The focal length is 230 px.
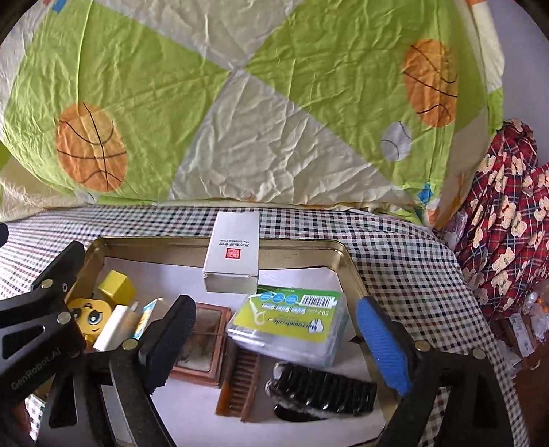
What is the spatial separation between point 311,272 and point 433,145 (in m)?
0.308

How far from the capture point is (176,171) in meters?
0.302

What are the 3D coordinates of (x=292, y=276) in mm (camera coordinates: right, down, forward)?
(20, 58, 242)

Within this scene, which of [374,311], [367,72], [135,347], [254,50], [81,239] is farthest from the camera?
[81,239]

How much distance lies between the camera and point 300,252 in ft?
0.783

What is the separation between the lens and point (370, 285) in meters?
0.249

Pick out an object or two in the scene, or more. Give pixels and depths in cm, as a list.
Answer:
- black clip (323, 391): 10.7 cm
- yellow cube (116, 287): 17.3 cm
- floss box (290, 322): 13.7 cm
- comb (241, 382): 13.5 cm
- white carton (232, 253): 17.1 cm
- tin (349, 262): 21.2 cm

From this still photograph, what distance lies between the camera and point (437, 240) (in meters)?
0.323

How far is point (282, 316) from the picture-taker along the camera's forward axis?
0.143 m

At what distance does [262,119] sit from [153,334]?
0.275 meters

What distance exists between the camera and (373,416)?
114mm

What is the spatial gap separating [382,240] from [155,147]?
1.164 ft

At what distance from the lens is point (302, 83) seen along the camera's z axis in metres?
0.252

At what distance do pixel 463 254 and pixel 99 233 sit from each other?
74.1cm

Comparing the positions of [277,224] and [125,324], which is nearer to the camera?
[125,324]

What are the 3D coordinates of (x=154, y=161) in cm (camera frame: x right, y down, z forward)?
(-17.4, -9.2, 28.6)

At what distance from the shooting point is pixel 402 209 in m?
0.376

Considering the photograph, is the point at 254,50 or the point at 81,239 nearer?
the point at 254,50
